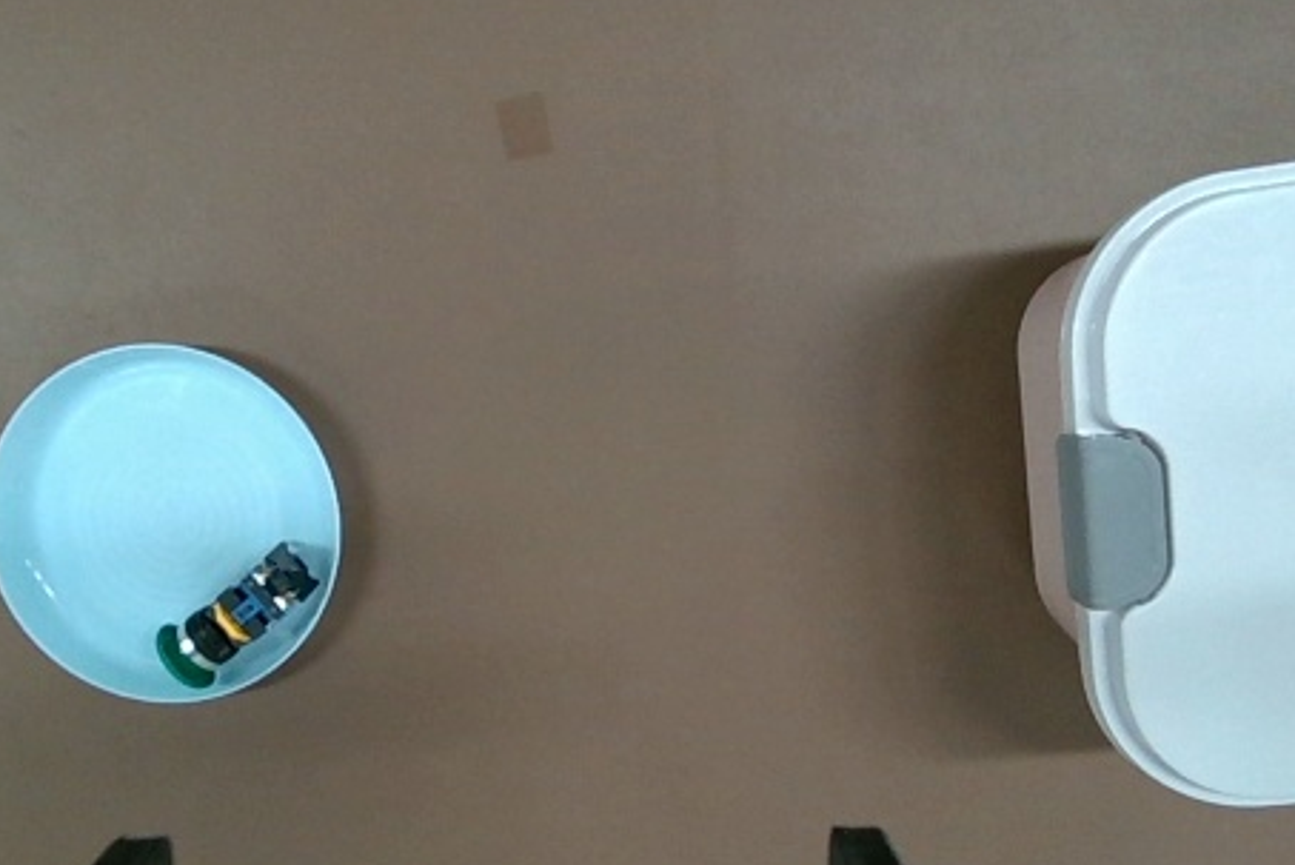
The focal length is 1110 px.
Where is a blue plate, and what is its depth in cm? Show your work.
Location: (155, 466)
Endpoints: (162, 346), (162, 700)
Size in the image = 700 - 346 = 354 px
Actual size ~ 18.2 cm
Depth = focal length * actual size / size in the image = 1110 * 18.2 / 354 = 57.1 cm
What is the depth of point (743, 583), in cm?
56.3
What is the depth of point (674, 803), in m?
0.58
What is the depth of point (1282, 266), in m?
0.39
